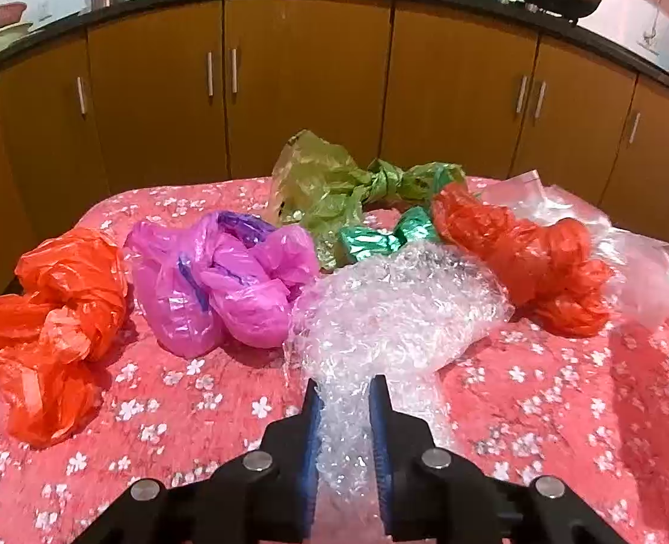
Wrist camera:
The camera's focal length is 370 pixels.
**As seen in the photo, which lies farther from the camera: the spot at pixel x=337, y=413 or the spot at pixel x=584, y=330?**
The spot at pixel x=584, y=330

**What is the distance between the camera and the spot at pixel x=419, y=95? Give it in inches. No need to be exact.**
32 inches

**How far apart, point to point, are the spot at pixel x=401, y=296 and the spot at pixel x=584, y=330? Give it in inches. No need to be exact.**
5 inches

**camera-to-spot at pixel x=427, y=143 minus camera-to-spot at pixel x=188, y=520? Give it in inches. No need to be exact.**
33 inches

**Estimate the distance between the camera and the spot at pixel x=401, y=296. Give it in inches. No need to be exact.**
6 inches

